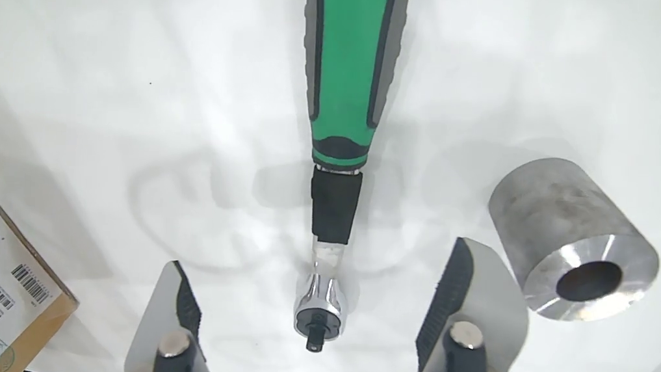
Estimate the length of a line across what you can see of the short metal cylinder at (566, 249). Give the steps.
Physical span: about 6.2 cm
Edge pixels: (502, 179), (622, 311)
Apparent span = sqrt((622 - 502)^2 + (311 - 179)^2) = 178 px
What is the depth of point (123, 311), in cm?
25.3
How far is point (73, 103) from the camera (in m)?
0.14
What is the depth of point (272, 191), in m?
0.15
